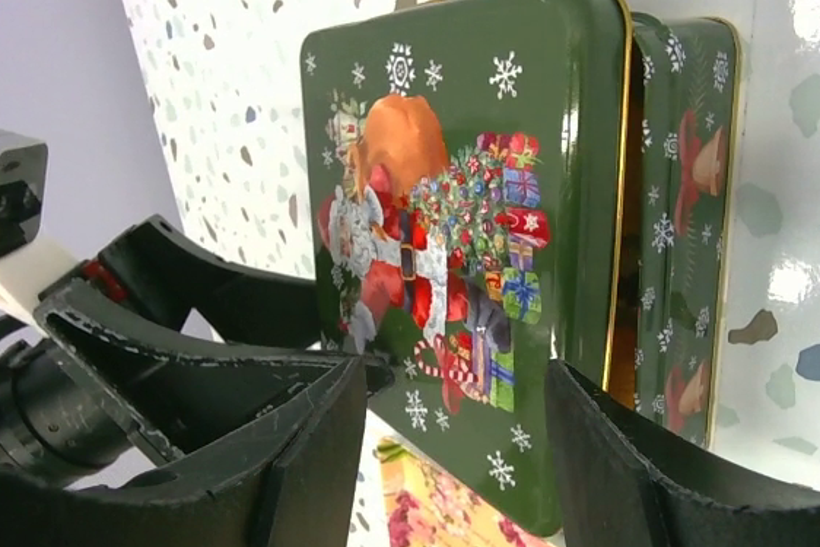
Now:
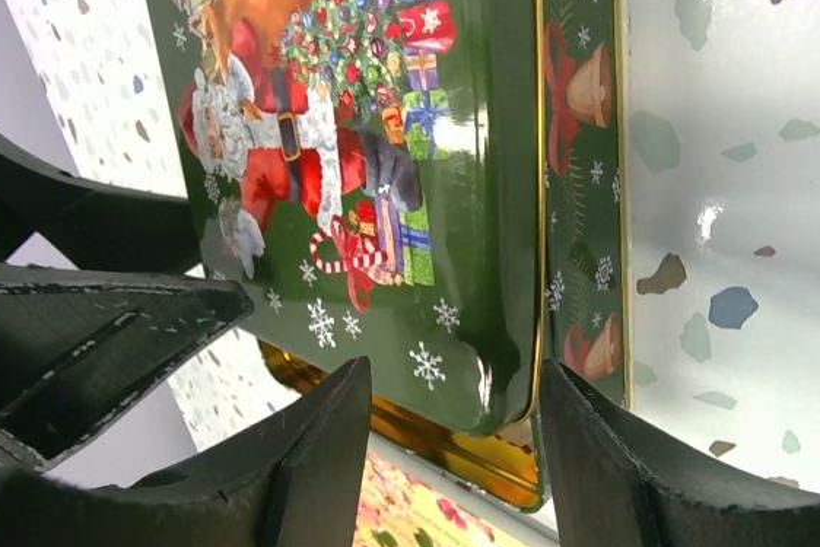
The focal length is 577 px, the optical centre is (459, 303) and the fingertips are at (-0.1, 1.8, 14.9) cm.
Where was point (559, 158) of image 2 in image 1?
[681, 222]
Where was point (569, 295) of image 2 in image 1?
[675, 339]
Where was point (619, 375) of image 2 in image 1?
[703, 415]
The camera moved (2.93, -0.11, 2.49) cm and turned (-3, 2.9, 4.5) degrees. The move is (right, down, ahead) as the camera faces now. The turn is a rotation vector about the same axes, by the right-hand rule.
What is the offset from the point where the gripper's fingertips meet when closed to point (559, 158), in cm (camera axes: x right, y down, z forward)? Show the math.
In image 1: (681, 222)
Lens distortion: small
Without the rotation = (681, 222) rotated by (3, -2.9, -4.5) degrees = (642, 177)
Parallax in x = 642 - 559 = 83 px
Pixels from centre = 642 - 459 = 183 px
Depth = (focal length * move right - pixels from centre * move ahead) / parallax = (577 * 2.93 - 183 * 2.49) / 83 = (1690.61 - 455.67) / 83 = 1234.94 / 83 = 14.9 cm
Right of the camera = (x - centre x) * depth / focal length = (559 - 459) * 14.9 / 577 = 2.6 cm
Down from the camera = (y - centre y) * depth / focal length = (158 - 303) * 14.9 / 577 = -3.7 cm
From the fingertips = (right, down, depth) - fingertips = (2.6, -3.7, 14.9) - (-0.1, 1.8, 14.9) = (2.7, -5.5, 0.0) cm
Between the fingers? no
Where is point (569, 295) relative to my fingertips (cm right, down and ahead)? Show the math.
In image 1: (675, 339)
Lens distortion: small
Without the rotation = (675, 339) rotated by (3, -2.9, -4.5) degrees = (643, 293)
Parallax in x = 643 - 569 = 74 px
Pixels from centre = 643 - 459 = 184 px
Depth = (focal length * move right - pixels from centre * move ahead) / parallax = (577 * 2.93 - 184 * 2.49) / 74 = (1690.61 - 458.16) / 74 = 1232.45 / 74 = 16.7 cm
Right of the camera = (x - centre x) * depth / focal length = (569 - 459) * 16.7 / 577 = 3.2 cm
Down from the camera = (y - centre y) * depth / focal length = (295 - 303) * 16.7 / 577 = -0.2 cm
From the fingertips = (right, down, depth) - fingertips = (3.2, -0.2, 16.7) - (-0.1, 1.8, 14.9) = (3.3, -2.0, 1.8) cm
Between the fingers? no
